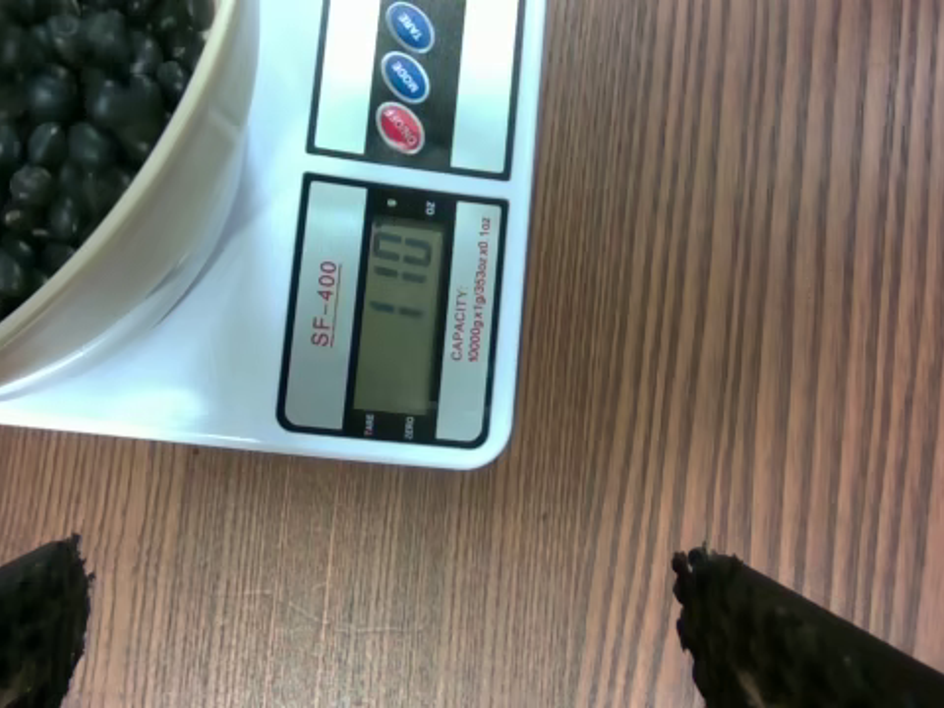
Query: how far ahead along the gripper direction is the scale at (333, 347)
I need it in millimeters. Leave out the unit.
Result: 80
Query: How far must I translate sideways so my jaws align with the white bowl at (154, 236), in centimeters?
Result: left by 4
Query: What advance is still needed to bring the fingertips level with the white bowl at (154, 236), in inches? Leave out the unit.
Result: 1
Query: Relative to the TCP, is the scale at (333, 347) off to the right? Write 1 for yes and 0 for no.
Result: 0
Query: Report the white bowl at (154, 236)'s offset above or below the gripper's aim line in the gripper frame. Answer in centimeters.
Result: up by 4
